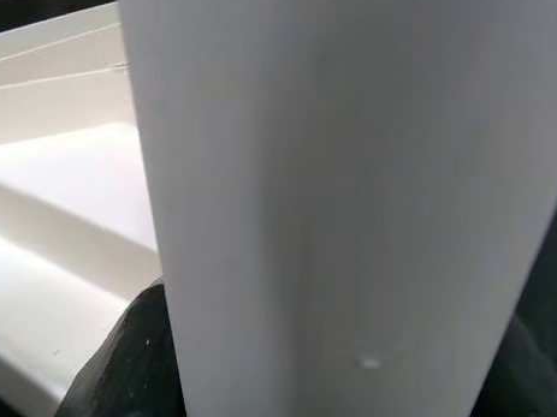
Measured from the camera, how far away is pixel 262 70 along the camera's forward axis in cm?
4.9

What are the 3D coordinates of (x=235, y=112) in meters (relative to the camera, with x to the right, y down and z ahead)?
(-0.005, -0.010, 0.052)

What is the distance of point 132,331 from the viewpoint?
0.06 m

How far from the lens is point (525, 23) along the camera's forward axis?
0.05 meters

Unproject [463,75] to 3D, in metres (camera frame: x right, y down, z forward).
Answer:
(0.018, -0.013, 0.048)

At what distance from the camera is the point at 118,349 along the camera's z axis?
60mm

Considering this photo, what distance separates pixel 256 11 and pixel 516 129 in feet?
0.10

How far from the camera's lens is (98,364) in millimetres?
60

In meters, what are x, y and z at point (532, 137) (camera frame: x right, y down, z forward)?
(0.027, -0.008, 0.053)

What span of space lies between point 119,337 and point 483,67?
0.05 metres

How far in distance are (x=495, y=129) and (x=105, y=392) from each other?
5.2cm

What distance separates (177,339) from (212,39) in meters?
0.04

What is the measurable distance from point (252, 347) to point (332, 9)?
0.04 metres

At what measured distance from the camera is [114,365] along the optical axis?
0.06 m

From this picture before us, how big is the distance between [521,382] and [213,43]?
0.05 m

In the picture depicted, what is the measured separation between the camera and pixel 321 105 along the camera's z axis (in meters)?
0.05

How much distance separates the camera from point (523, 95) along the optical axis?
0.05m

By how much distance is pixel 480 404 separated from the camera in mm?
57
